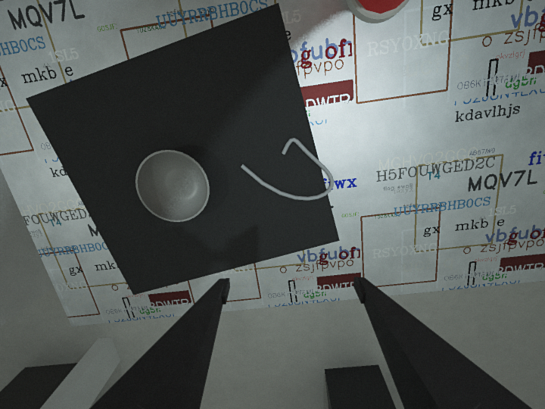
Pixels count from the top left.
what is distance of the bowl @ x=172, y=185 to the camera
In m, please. about 0.453 metres
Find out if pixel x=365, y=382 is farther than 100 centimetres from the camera yep
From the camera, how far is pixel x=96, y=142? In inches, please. about 17.2 inches
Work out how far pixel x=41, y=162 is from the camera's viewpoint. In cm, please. about 45.1 centimetres
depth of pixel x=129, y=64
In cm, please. about 40.1 centimetres
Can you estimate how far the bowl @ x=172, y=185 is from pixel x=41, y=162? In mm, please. about 226 millimetres
